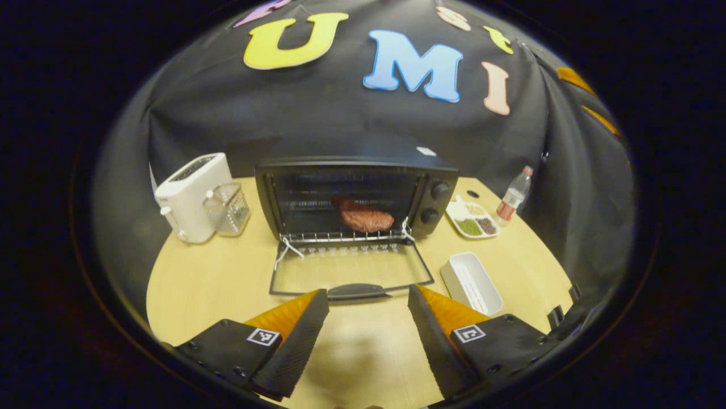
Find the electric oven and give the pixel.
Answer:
[354,193]

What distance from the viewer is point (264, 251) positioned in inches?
12.94

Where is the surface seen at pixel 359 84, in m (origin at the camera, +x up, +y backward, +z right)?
(0.434, -0.433, -0.014)

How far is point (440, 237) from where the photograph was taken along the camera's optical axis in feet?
1.34

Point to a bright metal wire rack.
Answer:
[340,236]

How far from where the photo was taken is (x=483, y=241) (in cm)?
40.2

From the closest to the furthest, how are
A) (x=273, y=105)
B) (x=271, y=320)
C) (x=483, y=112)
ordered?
1. (x=271, y=320)
2. (x=273, y=105)
3. (x=483, y=112)

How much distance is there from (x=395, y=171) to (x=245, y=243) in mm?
359

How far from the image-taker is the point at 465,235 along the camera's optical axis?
1.330 ft

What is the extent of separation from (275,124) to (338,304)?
0.58 m

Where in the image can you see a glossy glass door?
[348,272]

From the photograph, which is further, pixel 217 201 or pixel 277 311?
pixel 217 201

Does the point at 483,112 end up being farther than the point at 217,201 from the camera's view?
Yes

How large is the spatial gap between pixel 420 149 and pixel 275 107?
460mm

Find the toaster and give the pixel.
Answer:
(190, 195)

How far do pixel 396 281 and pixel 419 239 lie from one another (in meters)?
0.14

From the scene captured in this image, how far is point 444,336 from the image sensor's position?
0.07 metres

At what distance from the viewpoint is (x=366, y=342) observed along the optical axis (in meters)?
0.20

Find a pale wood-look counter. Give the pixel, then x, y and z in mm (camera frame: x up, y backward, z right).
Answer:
(227, 272), at (-147, -267, -278)

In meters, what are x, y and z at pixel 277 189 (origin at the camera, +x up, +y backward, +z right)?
(0.038, -0.283, -0.149)

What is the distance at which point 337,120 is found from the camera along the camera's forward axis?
19.93 inches

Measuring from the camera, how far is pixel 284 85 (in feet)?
1.27
